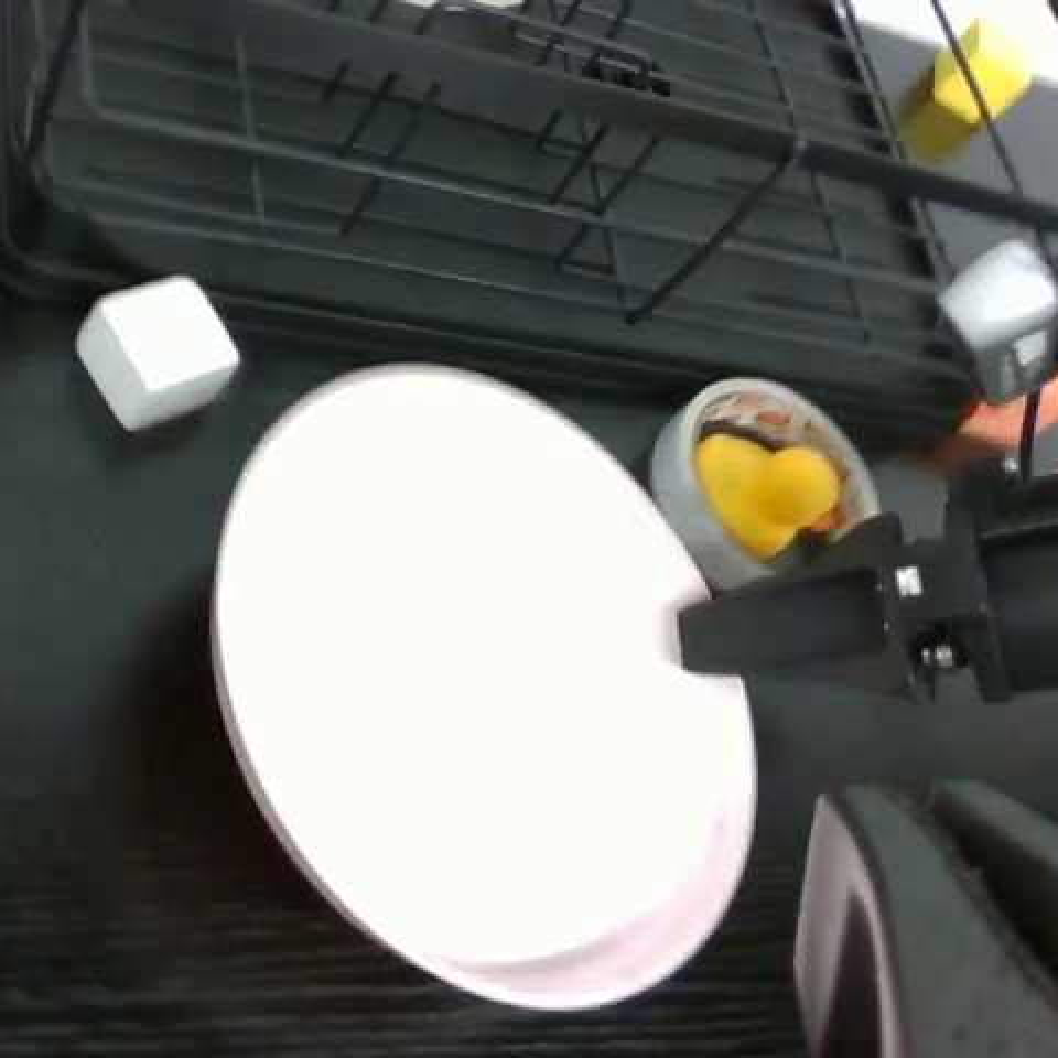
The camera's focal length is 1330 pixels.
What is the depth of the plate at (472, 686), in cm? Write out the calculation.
Real size ≈ 18.1 cm
Edge pixels: (356, 374), (598, 1005)
Size in the image = √((598 − 356)² + (1005 − 374)²) = 676 px
Depth = focal length × real size ÷ size in the image = 1330 × 18.1 ÷ 676 = 35.6 cm
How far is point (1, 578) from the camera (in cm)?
38.0
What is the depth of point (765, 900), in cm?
44.1
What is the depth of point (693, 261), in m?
0.50
